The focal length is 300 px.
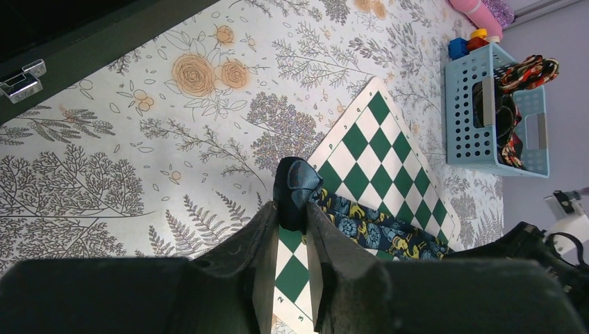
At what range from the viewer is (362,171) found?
400 millimetres

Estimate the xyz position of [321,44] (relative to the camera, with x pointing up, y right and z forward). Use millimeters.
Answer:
(157, 32, 371)

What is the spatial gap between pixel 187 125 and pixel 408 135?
0.341 m

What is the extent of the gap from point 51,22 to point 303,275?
30.7 cm

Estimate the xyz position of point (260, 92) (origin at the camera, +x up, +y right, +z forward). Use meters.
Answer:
(0.081, -0.037, 0.314)

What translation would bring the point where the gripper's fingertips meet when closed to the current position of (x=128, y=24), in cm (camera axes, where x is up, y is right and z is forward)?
(10.9, -10.1, 3.4)

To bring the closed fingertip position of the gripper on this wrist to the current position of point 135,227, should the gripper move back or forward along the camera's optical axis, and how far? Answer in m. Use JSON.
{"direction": "forward", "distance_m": 0.087}

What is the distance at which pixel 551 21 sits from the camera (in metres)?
0.676

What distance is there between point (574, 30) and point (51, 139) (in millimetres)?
934

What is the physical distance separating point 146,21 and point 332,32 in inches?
9.77

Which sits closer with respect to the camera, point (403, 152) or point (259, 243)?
point (259, 243)

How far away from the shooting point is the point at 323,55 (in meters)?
0.372

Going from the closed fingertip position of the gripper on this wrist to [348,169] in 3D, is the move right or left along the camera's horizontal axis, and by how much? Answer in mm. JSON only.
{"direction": "right", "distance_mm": 69}

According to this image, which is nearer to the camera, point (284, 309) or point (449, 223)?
point (284, 309)

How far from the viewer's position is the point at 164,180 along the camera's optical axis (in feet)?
0.826

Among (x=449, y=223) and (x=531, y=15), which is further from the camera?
(x=531, y=15)

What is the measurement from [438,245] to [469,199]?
0.181m

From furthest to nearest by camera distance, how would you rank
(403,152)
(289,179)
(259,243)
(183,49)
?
(403,152) > (183,49) > (289,179) > (259,243)

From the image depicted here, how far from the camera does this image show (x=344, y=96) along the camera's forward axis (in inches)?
15.37

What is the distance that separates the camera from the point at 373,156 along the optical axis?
415mm

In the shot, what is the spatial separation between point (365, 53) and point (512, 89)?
33.4 cm

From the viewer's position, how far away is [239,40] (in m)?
0.303

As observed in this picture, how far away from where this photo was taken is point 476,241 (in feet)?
1.945

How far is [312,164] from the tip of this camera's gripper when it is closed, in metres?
0.202

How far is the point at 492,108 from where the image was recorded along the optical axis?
471 millimetres

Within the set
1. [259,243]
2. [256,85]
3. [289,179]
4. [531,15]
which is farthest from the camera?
[531,15]

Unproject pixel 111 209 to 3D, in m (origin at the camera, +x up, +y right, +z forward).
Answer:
(-0.030, -0.141, 0.227)
